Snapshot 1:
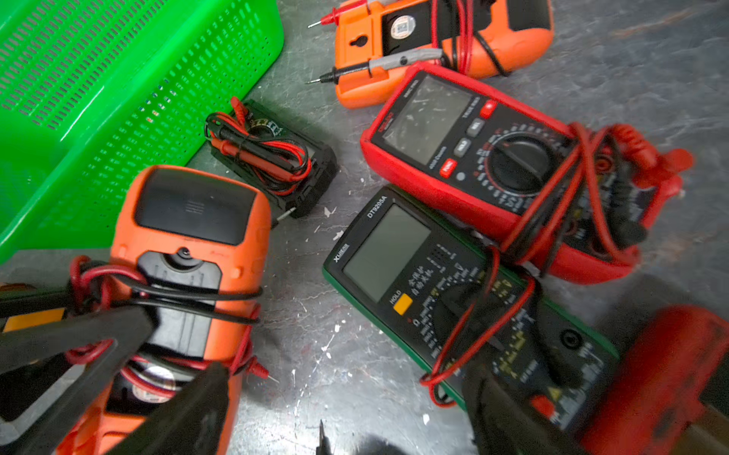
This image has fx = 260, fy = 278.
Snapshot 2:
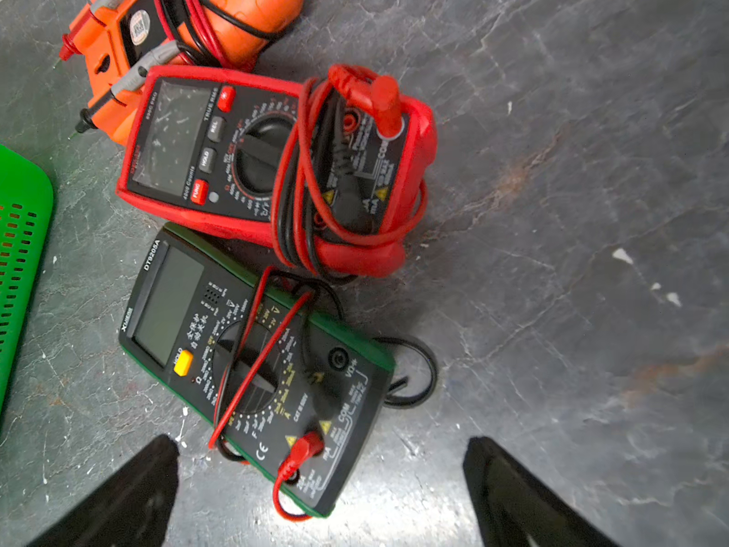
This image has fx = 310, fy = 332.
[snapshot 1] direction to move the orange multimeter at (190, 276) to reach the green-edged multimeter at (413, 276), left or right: right
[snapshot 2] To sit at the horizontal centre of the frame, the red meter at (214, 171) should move right.
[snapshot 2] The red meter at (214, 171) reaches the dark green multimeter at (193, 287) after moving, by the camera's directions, 21 mm left, 56 mm down and 24 mm forward.
